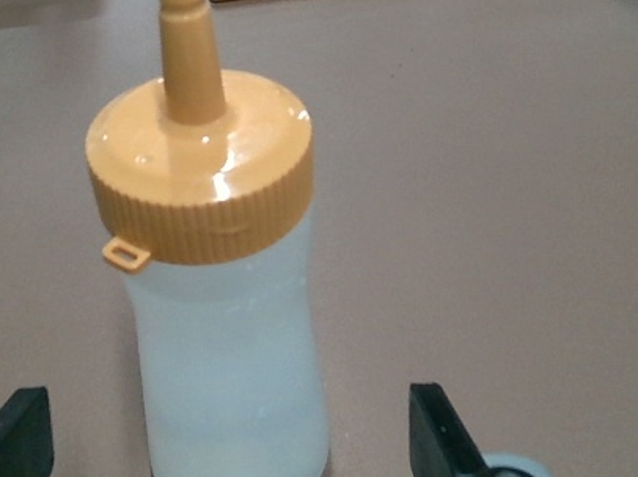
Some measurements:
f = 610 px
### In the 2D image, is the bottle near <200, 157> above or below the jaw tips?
Above

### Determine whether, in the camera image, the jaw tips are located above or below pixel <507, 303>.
Below

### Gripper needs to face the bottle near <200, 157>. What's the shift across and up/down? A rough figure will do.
Left by 0.00 metres; up by 0.07 metres

